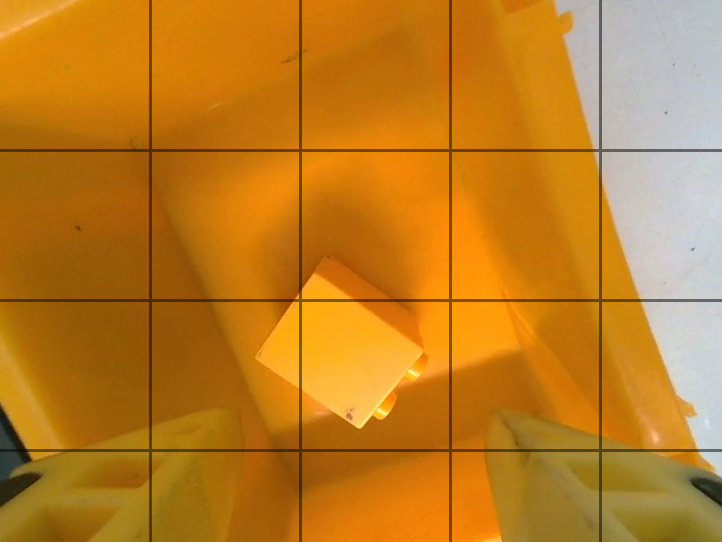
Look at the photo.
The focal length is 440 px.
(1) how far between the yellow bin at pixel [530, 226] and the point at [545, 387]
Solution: 0.074 m
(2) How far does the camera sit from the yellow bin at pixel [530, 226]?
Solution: 0.094 m
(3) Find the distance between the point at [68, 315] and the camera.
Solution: 0.097 m
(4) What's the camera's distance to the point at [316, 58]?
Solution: 0.138 m
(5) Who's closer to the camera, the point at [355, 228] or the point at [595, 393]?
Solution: the point at [595, 393]
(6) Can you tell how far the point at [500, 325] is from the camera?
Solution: 0.152 m
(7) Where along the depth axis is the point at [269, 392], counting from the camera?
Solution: 0.162 m
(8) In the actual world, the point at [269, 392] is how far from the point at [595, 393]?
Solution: 0.108 m
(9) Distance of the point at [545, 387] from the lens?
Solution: 0.145 m
